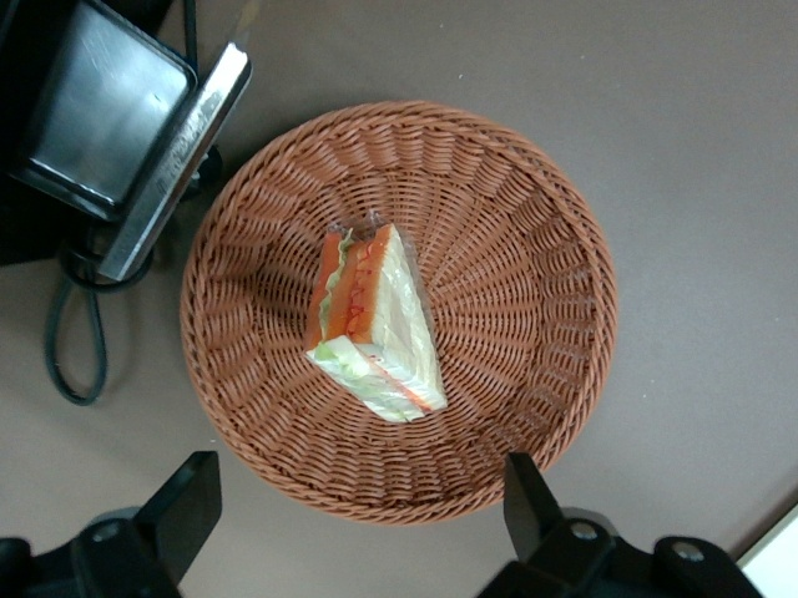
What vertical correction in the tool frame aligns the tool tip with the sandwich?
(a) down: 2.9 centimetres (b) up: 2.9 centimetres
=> b
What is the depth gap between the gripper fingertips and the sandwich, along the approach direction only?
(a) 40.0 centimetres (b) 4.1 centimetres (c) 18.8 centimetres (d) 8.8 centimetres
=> d
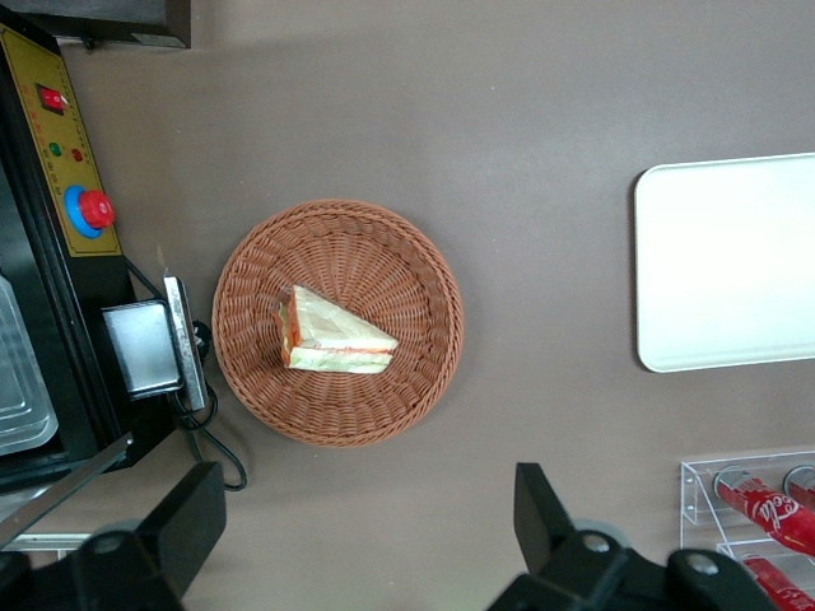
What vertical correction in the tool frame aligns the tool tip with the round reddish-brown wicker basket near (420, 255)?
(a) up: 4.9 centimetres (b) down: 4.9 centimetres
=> a
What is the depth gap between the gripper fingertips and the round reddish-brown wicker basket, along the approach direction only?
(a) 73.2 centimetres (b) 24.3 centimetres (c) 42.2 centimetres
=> c
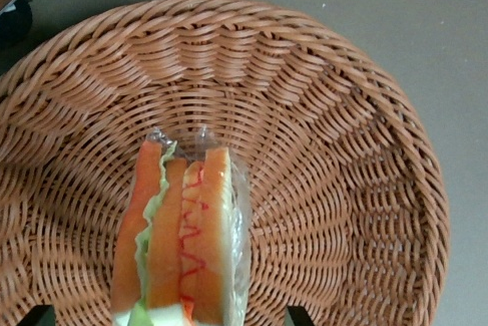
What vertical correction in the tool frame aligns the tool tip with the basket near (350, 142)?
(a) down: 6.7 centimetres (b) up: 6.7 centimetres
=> b
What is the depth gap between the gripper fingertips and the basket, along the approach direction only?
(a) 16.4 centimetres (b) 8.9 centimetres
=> b
